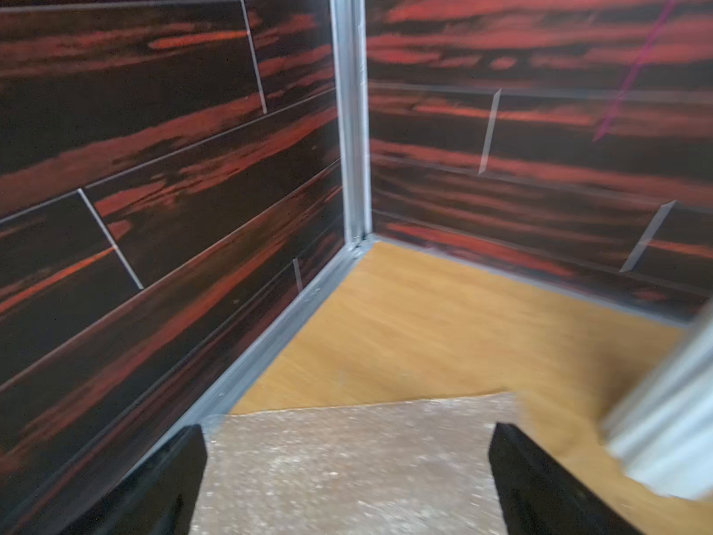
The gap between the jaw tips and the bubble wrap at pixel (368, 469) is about 0.265 meters.
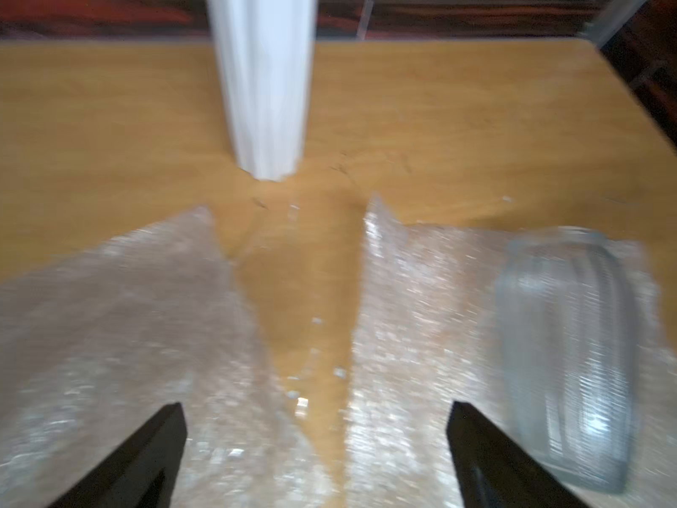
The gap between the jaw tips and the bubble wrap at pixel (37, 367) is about 0.284 meters.
